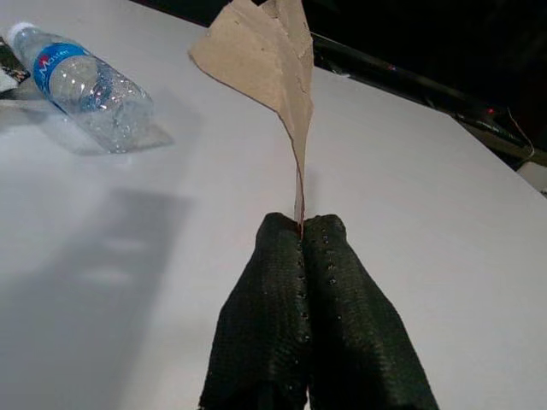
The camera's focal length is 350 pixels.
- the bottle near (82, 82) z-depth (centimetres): 26.1
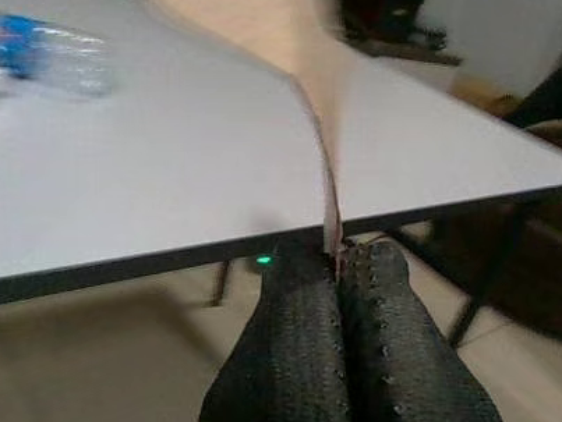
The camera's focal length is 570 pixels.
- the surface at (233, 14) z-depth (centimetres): 9.8
